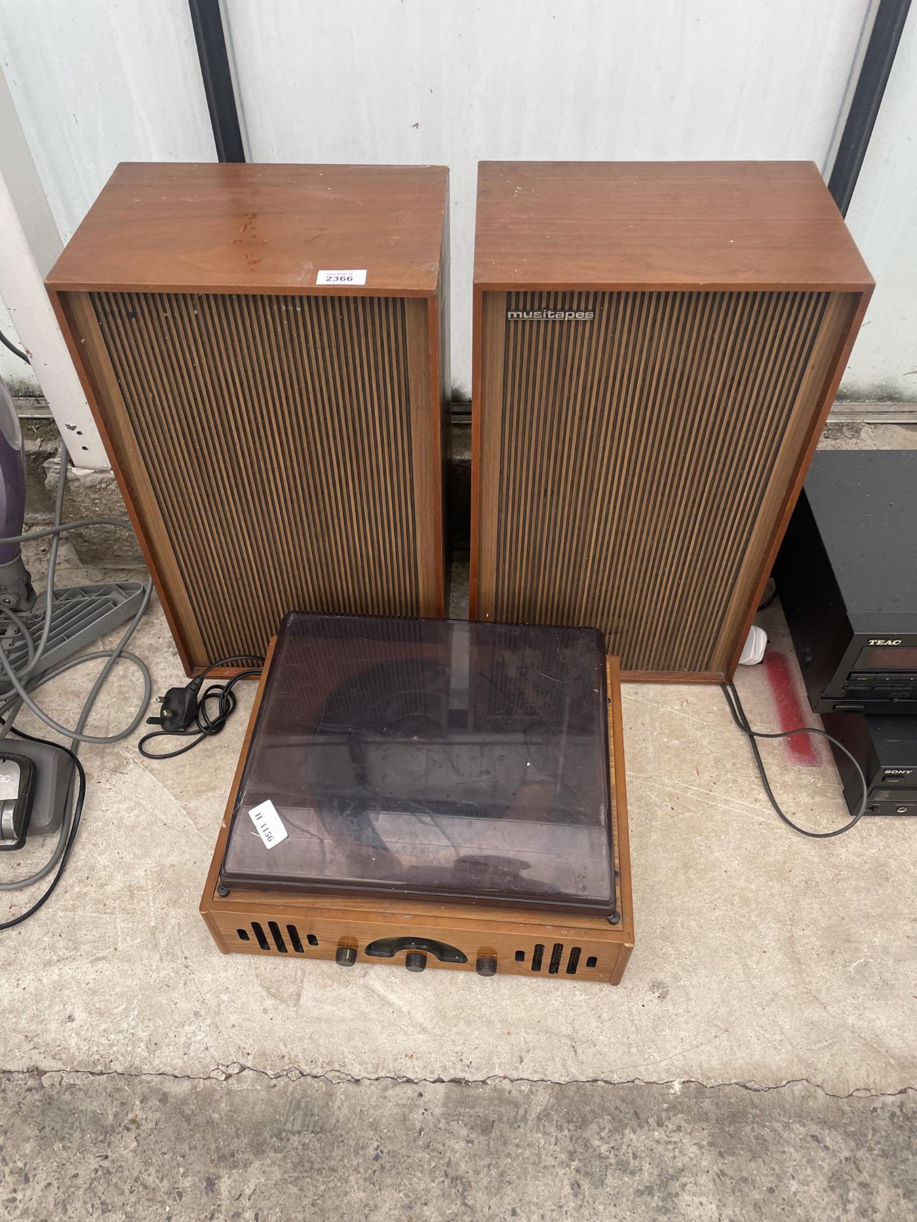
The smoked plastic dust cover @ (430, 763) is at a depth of 104.9 cm.
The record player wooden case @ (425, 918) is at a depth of 99.9 cm.
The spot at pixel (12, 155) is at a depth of 111.2 cm.
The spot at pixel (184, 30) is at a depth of 115.6 cm.
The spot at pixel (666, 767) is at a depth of 120.8 cm.
